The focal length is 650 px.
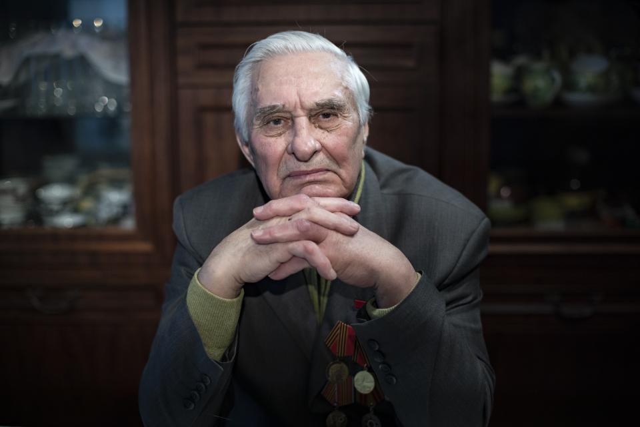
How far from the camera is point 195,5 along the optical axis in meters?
2.11

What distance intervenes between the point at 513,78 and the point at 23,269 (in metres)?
1.84

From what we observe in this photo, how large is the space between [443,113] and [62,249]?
4.50 ft

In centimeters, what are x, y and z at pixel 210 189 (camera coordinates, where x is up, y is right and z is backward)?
(6, -27, -159)

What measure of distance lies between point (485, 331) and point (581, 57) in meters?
1.04

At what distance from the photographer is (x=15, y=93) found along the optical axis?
2.37 meters

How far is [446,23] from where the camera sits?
82.0 inches

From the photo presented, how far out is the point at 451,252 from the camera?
140 centimetres

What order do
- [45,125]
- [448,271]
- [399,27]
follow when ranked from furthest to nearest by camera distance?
1. [45,125]
2. [399,27]
3. [448,271]

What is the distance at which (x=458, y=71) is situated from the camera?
2.09m

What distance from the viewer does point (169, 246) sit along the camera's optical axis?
2.23 meters

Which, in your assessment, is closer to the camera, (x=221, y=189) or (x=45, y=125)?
(x=221, y=189)

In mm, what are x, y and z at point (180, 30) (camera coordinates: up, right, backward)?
(599, -458, -2123)

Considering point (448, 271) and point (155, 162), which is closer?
point (448, 271)

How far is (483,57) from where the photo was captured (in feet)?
6.84

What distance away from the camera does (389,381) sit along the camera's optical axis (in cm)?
121

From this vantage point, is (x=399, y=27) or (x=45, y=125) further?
(x=45, y=125)

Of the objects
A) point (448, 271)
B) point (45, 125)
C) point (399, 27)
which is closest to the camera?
point (448, 271)

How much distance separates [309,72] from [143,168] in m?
1.02

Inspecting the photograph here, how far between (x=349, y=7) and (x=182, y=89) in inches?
24.0

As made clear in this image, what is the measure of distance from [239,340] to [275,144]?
437 mm

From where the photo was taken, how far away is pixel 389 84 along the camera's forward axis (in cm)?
211

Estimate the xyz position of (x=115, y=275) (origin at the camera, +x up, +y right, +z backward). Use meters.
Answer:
(-0.21, -0.71, -2.24)
